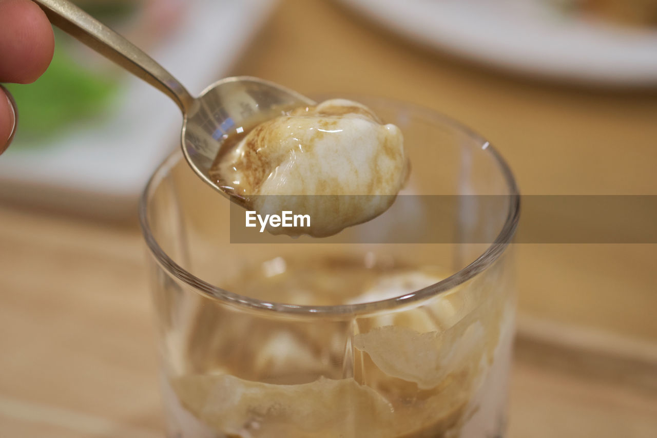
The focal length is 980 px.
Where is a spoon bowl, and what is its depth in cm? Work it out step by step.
Location: (230, 118)
Edge pixels: (185, 156), (272, 83)
Span in the image = √((272 - 185)² + (156 - 83)²) = 114 px
Actual span ≈ 2.7 cm
Depth = focal length · actual span / span in the image = 980 · 2.7 / 114 = 23.2 cm
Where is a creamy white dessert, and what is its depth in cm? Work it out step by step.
Location: (317, 166)
Edge pixels: (213, 174), (406, 160)
Span in the image = √((406 - 213)² + (174 - 160)²) = 194 px
Actual span ≈ 4.0 cm
Depth = focal length · actual span / span in the image = 980 · 4.0 / 194 = 20.2 cm
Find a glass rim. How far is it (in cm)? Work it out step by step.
Location: (351, 308)
Edge pixels: (157, 260), (517, 224)
Span in the image = √((517 - 157)² + (260 - 224)²) = 362 px
Actual span ≈ 7.0 cm
Depth = focal length · actual span / span in the image = 980 · 7.0 / 362 = 19.0 cm
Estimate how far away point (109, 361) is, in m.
0.28
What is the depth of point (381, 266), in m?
0.28
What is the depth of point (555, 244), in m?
0.30
